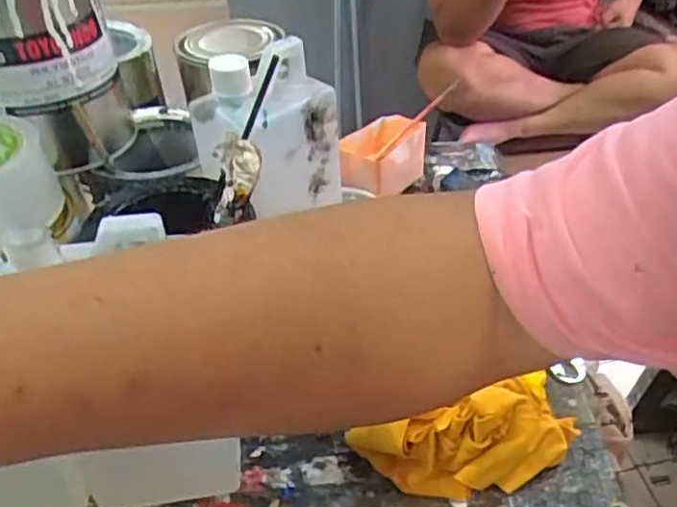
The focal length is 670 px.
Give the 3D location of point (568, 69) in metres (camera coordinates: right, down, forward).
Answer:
(0.588, -0.468, 1.665)

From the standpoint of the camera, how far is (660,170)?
0.781ft

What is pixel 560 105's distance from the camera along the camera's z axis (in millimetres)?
1634

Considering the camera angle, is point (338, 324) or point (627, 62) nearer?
point (338, 324)

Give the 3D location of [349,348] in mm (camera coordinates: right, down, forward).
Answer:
(4, 32, 227)

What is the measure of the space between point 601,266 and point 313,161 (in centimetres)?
32.1

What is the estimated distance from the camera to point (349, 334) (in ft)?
0.74

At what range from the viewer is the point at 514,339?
27.7 cm

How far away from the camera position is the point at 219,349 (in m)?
0.20

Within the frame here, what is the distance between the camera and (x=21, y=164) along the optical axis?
0.46m

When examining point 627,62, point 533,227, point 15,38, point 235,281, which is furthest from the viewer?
point 627,62

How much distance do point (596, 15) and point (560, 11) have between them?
144mm

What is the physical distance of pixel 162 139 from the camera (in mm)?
611

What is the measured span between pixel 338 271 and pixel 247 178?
8.90 inches

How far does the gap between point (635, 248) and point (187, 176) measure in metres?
0.36

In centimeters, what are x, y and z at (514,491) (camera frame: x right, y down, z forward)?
(12.8, 17.4, 46.7)

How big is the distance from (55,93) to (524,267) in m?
0.36

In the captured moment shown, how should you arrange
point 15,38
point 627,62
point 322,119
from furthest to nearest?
point 627,62 → point 322,119 → point 15,38

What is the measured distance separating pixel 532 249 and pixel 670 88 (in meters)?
1.69

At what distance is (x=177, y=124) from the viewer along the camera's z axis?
60.4 cm

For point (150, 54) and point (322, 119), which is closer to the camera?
point (322, 119)

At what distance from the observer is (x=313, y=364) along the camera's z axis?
0.22 m
